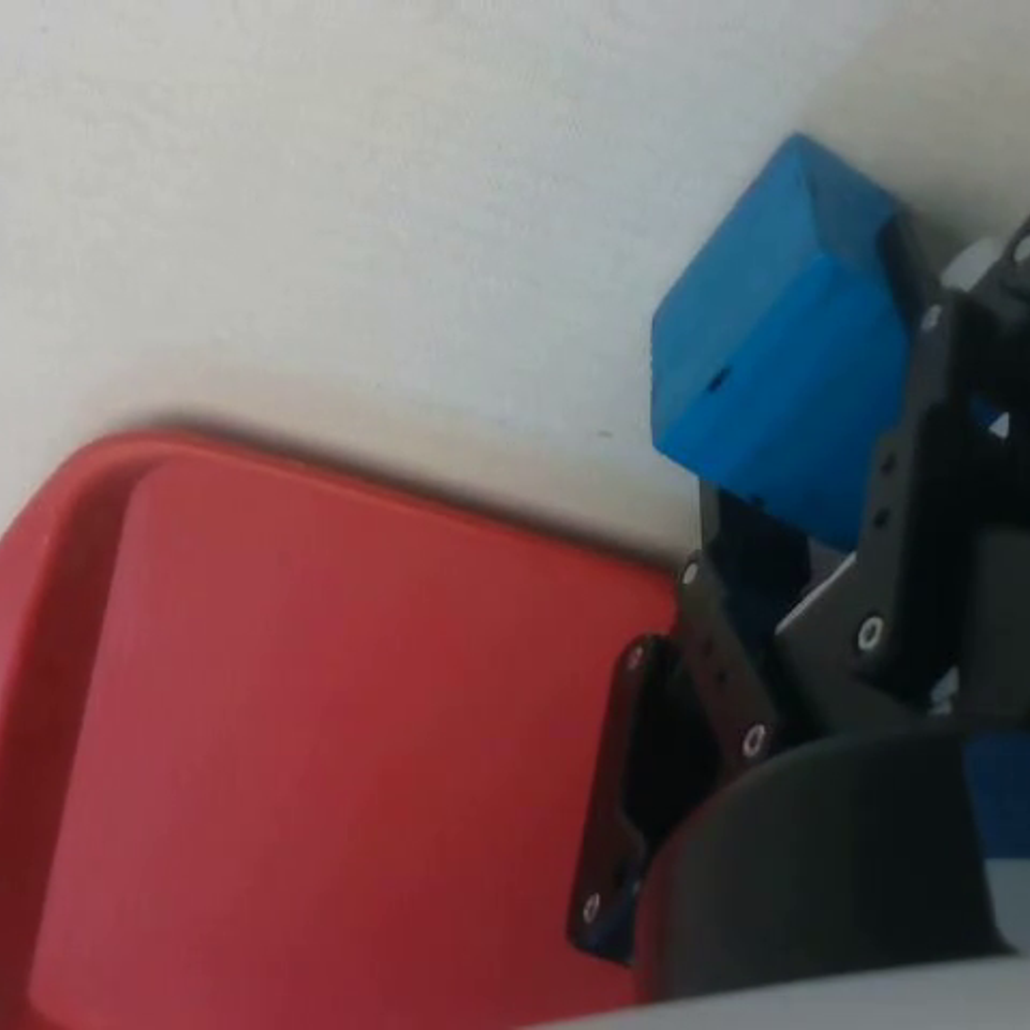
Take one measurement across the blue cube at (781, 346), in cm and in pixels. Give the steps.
Actual span ≈ 6.6 cm
Edge pixels: (733, 492), (843, 162)
Apparent span = √((843 - 733)² + (492 - 162)²) = 348 px
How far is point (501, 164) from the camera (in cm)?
25.4
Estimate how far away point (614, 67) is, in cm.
24.3
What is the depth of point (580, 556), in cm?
31.4
